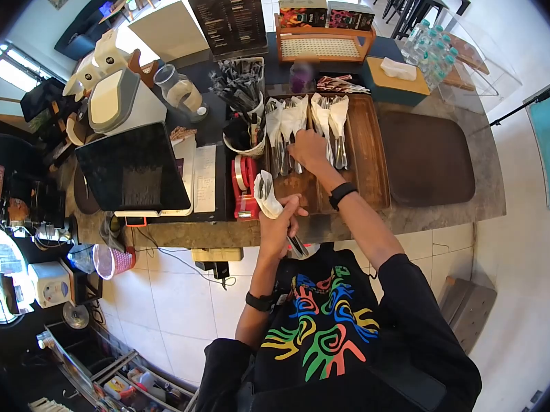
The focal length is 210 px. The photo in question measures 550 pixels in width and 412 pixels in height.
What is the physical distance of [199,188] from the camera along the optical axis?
49.7 cm

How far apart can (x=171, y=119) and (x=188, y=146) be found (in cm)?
14.5

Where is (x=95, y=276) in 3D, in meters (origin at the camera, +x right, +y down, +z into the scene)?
(-2.024, 0.784, 1.617)

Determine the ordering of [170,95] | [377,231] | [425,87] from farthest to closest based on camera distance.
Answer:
1. [425,87]
2. [170,95]
3. [377,231]

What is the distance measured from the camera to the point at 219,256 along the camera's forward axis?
0.604 metres

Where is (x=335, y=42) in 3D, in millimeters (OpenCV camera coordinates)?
(223, -618, 593)

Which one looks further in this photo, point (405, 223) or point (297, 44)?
point (297, 44)

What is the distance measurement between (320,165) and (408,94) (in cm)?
46.2

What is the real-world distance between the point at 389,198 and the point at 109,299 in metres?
2.723

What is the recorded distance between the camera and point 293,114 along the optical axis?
54.4 centimetres

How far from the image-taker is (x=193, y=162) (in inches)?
19.43

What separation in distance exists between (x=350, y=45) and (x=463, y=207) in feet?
2.390

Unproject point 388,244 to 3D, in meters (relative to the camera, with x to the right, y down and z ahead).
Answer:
(0.192, 0.065, 0.318)

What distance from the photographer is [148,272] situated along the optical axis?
161.0 centimetres

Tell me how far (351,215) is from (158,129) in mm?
358

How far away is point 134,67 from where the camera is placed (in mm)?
506

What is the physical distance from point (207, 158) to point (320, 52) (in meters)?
0.549

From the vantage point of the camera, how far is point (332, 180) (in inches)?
16.08

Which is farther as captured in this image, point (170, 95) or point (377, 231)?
point (170, 95)

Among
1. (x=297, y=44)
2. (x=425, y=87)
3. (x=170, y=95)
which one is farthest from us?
(x=297, y=44)

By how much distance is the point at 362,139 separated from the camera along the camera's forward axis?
566 mm

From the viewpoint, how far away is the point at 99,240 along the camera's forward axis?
2.093ft

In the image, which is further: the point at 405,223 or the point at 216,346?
the point at 405,223
